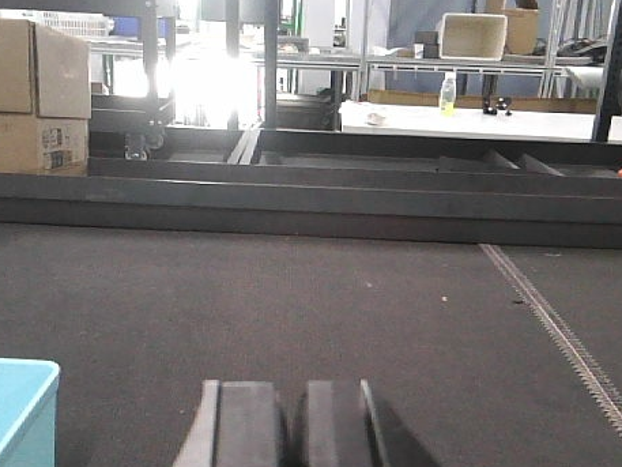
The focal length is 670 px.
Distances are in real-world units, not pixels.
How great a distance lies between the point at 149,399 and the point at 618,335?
19.94 inches

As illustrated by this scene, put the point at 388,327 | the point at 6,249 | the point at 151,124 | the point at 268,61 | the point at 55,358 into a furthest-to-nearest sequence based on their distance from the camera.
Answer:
the point at 268,61, the point at 151,124, the point at 6,249, the point at 388,327, the point at 55,358

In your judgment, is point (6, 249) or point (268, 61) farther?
point (268, 61)

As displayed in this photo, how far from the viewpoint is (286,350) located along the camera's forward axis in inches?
26.82

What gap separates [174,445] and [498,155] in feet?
5.080

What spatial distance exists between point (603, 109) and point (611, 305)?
131.1 centimetres

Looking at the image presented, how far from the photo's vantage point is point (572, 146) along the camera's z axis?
74.72 inches

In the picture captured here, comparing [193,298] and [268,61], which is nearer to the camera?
[193,298]

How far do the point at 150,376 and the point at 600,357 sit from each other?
454 mm

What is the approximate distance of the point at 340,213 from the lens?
0.988m

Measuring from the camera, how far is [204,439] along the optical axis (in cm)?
9.5

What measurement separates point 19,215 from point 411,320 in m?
0.606

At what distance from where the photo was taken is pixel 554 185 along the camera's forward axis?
3.923 ft

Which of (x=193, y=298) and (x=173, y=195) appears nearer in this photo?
(x=193, y=298)

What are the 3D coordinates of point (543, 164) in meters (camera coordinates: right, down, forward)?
(0.642, -0.191, 1.896)

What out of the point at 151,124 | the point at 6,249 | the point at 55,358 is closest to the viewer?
the point at 55,358

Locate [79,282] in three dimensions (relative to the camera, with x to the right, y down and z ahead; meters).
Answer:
(-0.282, 0.060, 0.811)

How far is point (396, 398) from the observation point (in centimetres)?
60.9

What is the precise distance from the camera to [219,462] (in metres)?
0.090

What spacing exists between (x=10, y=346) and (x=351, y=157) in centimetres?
133.9

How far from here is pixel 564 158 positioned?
190.8 centimetres

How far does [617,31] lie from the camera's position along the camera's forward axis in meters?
2.042

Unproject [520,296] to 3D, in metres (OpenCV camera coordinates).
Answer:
(0.256, 0.077, 0.835)
